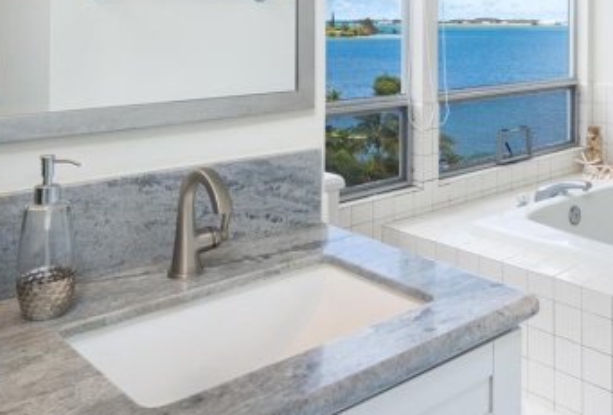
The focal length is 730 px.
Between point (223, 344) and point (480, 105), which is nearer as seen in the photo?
point (223, 344)

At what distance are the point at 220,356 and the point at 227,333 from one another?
4 centimetres

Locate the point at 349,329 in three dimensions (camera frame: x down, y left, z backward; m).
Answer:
(0.23, -0.09, -1.43)

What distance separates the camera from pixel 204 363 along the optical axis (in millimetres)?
1408

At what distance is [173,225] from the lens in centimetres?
157

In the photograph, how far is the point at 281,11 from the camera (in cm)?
167

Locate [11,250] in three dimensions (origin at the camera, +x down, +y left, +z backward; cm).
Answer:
(6, 48, -139)

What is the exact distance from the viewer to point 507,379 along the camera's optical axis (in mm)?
1243

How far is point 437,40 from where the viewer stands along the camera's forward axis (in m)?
3.03

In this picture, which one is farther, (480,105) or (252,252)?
(480,105)

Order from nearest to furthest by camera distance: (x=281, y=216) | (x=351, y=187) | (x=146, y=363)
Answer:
(x=146, y=363), (x=281, y=216), (x=351, y=187)

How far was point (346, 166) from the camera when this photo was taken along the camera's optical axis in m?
3.09

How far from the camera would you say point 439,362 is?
1124mm

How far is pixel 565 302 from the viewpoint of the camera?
238cm

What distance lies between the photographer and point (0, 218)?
1.38m

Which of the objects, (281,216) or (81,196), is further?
(281,216)

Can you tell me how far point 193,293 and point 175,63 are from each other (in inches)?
19.0

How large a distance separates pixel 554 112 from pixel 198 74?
2763mm

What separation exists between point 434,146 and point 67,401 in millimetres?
2308

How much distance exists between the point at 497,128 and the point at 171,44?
2.37m

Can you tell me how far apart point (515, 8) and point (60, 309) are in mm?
3240

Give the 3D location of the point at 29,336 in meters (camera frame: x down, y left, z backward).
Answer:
(0.18, 0.40, -1.24)

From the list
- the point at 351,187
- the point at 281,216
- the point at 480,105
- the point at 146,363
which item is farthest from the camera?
the point at 480,105
